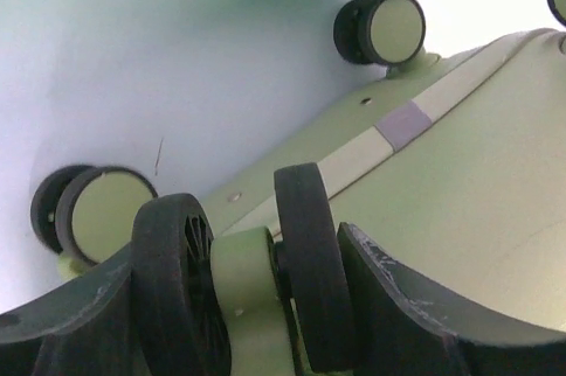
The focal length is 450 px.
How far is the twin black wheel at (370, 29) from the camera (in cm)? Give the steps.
Real size ≈ 6.8 cm
Edge pixels: (333, 29), (425, 29)
Apparent size = 425 - 333 = 92 px
Depth = focal length × real size / apparent size = 450 × 6.8 / 92 = 33.3 cm
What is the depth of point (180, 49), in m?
0.284
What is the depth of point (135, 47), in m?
0.266
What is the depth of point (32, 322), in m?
0.077
